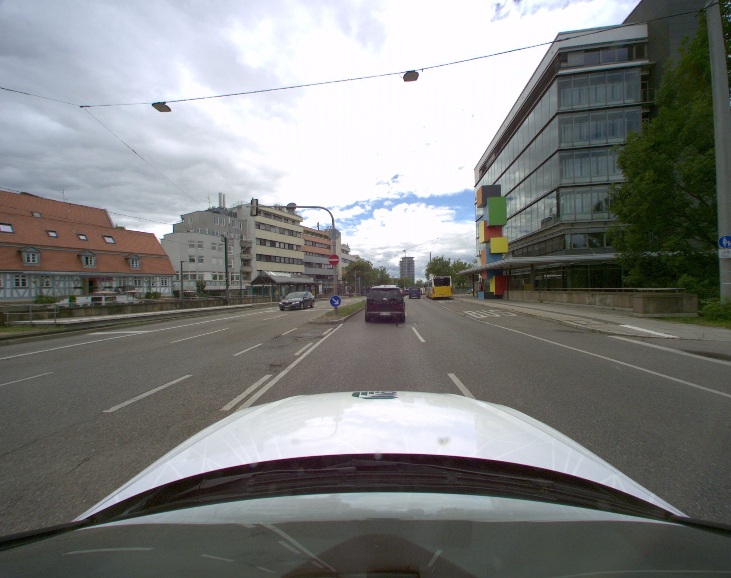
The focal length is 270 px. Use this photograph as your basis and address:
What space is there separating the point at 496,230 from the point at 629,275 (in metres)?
15.4

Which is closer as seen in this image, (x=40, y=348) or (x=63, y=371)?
(x=63, y=371)

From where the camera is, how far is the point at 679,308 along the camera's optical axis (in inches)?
414

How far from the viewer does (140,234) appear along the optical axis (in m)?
43.1

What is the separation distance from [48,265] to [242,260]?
33.4m

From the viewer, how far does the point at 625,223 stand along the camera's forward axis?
565 inches

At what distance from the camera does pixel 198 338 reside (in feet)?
30.6

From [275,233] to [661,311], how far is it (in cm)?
7061

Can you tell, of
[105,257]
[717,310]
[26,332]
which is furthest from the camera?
[105,257]

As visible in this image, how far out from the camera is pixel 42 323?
14228 mm

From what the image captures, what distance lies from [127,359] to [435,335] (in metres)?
8.25

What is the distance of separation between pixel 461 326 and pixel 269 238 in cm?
6536

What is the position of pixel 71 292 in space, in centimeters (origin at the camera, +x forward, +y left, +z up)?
(3237, 3537, -59)

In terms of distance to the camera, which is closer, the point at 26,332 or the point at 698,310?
the point at 698,310

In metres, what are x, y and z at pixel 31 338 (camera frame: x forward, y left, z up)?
(10.98, 13.61, -2.04)

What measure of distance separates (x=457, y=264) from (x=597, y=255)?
48508 mm

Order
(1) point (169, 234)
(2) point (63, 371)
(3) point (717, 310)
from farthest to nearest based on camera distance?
(1) point (169, 234), (3) point (717, 310), (2) point (63, 371)

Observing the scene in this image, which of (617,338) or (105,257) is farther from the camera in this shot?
(105,257)

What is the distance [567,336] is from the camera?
8470 millimetres

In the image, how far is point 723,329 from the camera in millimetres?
8231

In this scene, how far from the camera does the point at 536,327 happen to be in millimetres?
10380

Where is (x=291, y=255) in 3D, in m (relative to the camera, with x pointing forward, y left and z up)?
(74.63, 21.68, 8.65)

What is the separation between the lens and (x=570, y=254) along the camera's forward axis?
24499 mm
